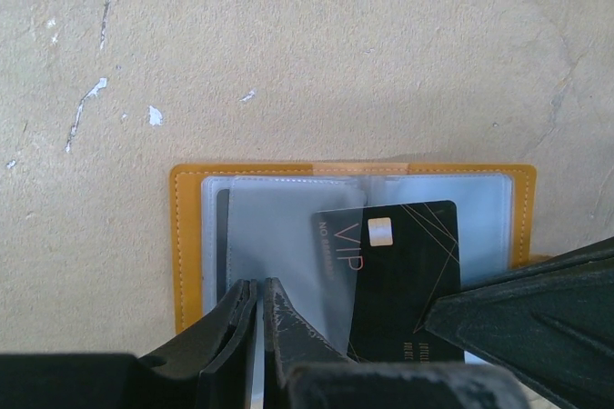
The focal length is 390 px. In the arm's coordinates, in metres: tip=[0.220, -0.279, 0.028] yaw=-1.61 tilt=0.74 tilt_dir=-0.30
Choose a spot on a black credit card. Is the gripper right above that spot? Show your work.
Black credit card: pixel (387, 245)
Going straight down, the gripper lands at: (251, 275)
Gap right in the image ~ 0.056 m
Gap up in the image ~ 0.013 m
Image right, in the arm's axes = (cos(yaw), sin(yaw)) = (cos(-1.61), sin(-1.61)) = (-0.039, -0.999)
Image up, in the arm's axes = (-sin(yaw), cos(yaw)) = (0.999, -0.039)
Move = gap right * image right + gap up * image up = 0.056 * (-0.039, -0.999) + 0.013 * (0.999, -0.039) = (0.011, -0.056) m
Target = tip + move = (0.220, -0.279) + (0.011, -0.056) = (0.231, -0.335) m
Length of the move = sqrt(0.011**2 + (-0.056)**2) = 0.057 m
Lined up (within 0.02 m)? 0.057 >= 0.02, so no
